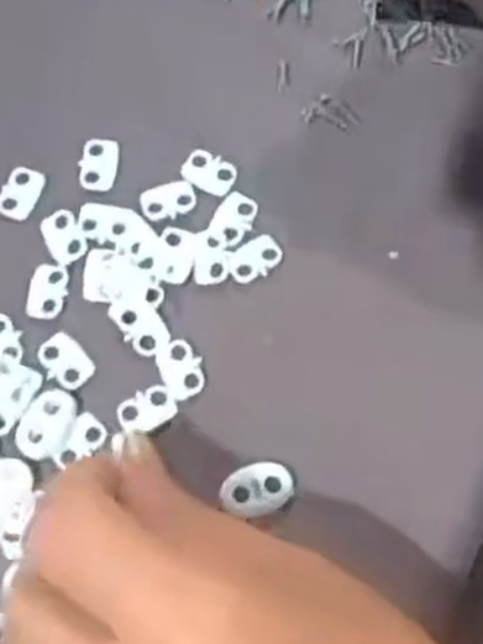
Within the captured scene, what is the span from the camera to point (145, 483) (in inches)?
10.53

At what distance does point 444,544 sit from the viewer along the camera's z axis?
30.2 cm

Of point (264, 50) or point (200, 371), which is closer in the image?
point (200, 371)

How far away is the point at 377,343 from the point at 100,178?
11.0 centimetres

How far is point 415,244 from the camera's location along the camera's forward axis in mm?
331

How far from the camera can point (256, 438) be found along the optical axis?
12.39 inches

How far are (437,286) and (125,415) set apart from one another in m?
0.110

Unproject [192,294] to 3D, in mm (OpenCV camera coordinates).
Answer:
(-16, -9, 325)

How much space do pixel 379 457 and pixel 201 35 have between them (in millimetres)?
165

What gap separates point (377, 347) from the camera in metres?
0.321

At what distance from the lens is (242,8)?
35.9cm

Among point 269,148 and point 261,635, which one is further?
point 269,148

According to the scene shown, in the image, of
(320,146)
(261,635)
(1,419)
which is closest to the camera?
(261,635)

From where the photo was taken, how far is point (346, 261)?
1.082 ft

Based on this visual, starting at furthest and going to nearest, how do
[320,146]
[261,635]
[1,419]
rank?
[320,146] > [1,419] > [261,635]

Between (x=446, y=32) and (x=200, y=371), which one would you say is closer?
(x=200, y=371)

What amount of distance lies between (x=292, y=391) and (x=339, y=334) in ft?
0.080

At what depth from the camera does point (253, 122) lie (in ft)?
1.139

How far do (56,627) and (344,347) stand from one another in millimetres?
133

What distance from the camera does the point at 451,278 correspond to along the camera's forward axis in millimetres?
325

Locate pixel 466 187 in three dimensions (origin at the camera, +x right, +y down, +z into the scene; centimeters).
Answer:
(7.7, -4.6, 33.6)

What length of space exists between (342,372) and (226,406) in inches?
1.54

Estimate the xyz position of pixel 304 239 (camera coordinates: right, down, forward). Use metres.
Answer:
(0.021, -0.028, 0.333)
